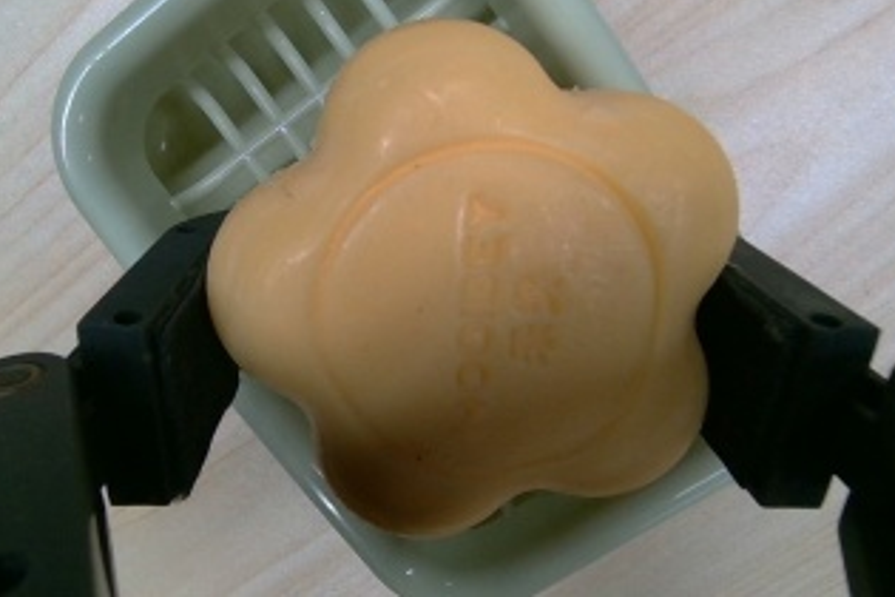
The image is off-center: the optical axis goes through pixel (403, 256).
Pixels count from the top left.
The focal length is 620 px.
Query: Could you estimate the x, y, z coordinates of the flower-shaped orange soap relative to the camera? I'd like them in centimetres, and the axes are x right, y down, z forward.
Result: (0.7, 0.2, 6.8)
